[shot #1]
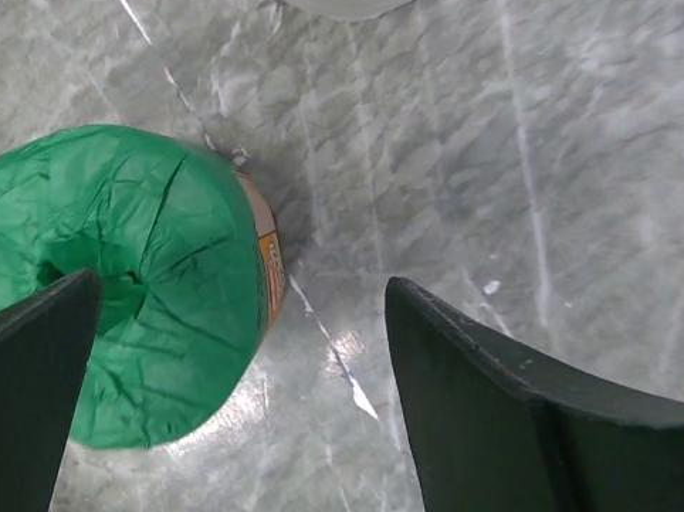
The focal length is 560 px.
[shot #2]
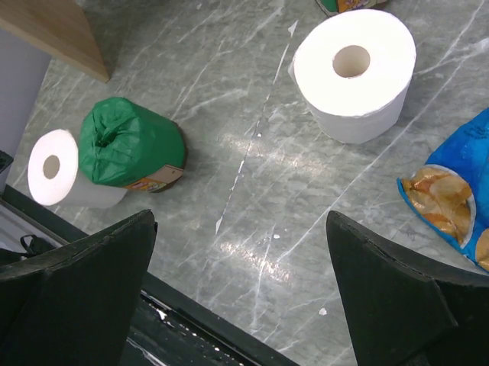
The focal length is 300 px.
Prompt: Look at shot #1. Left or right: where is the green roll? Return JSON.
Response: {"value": "left"}

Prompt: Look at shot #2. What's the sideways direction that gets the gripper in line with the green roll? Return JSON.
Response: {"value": "left"}

